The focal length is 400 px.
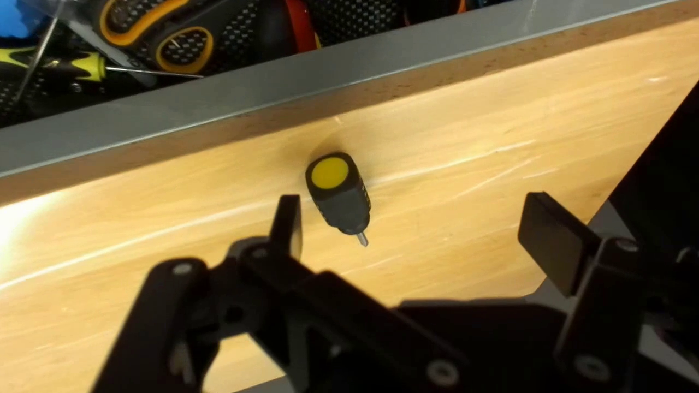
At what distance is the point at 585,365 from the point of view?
0.226 ft
